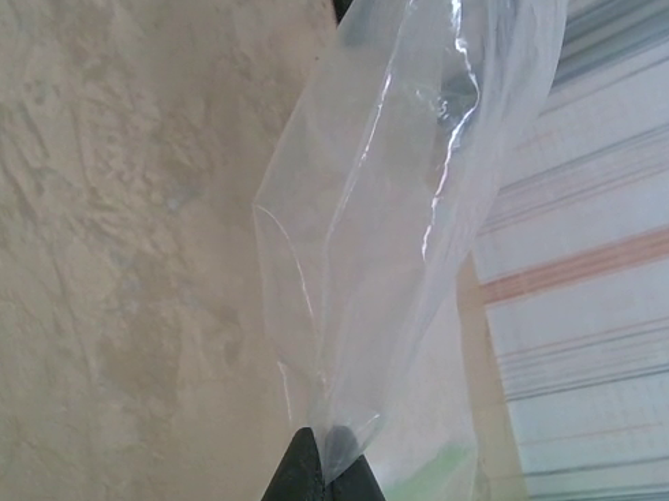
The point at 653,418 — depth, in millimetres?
about 572 millimetres

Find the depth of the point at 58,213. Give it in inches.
about 8.5 inches

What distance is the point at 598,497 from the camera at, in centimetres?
about 57.3 centimetres

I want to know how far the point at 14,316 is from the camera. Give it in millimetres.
about 185 millimetres

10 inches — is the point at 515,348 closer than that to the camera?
no

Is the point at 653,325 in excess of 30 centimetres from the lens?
yes

